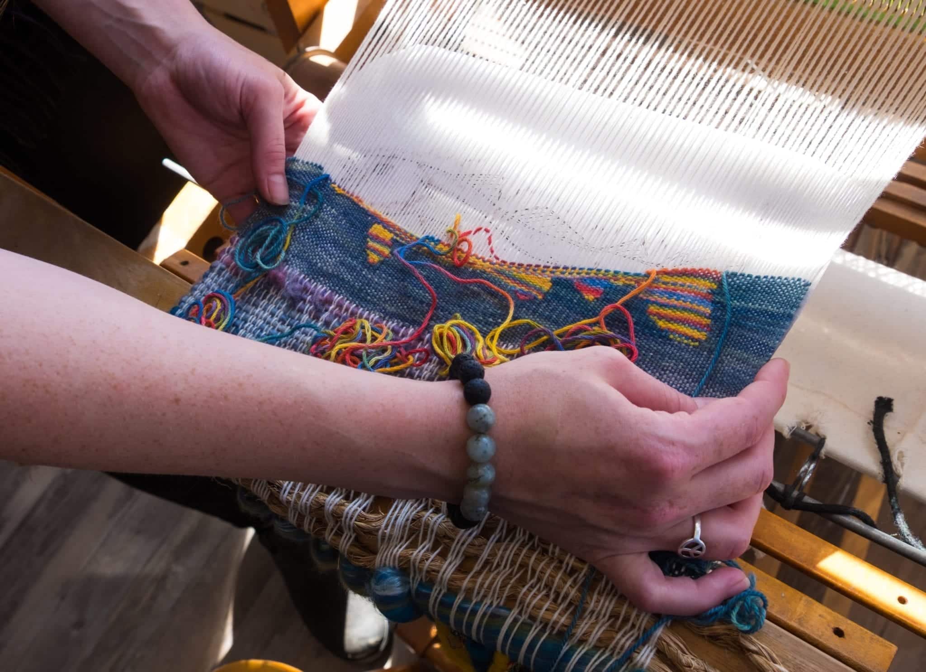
The longest measurement of the beaded bracelet is around 6.7cm.
The real-world distance between the blue yarn at (720, 337) and the beaded bracelet at (475, 444) is approximately 12.5cm.
